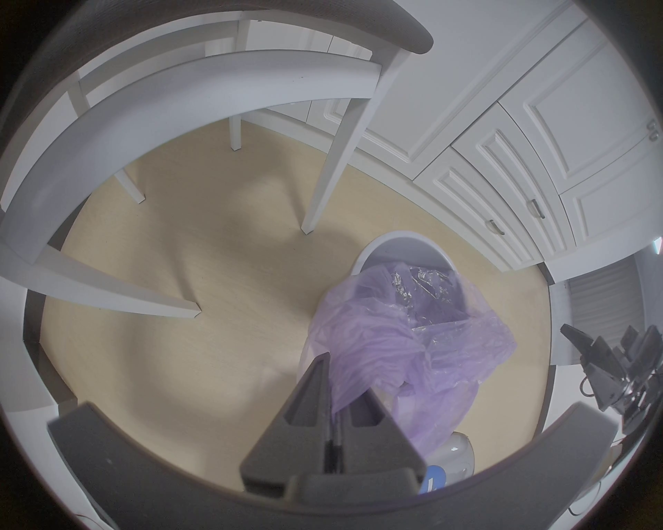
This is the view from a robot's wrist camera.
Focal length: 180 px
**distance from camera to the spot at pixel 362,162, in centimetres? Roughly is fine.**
56

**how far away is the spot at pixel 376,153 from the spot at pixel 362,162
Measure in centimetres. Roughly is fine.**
7

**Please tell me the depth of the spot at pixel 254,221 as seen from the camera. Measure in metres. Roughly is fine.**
0.43

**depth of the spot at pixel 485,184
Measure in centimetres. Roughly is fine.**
43

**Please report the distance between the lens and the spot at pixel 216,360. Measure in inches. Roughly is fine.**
12

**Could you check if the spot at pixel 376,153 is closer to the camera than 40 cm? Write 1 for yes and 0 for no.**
0

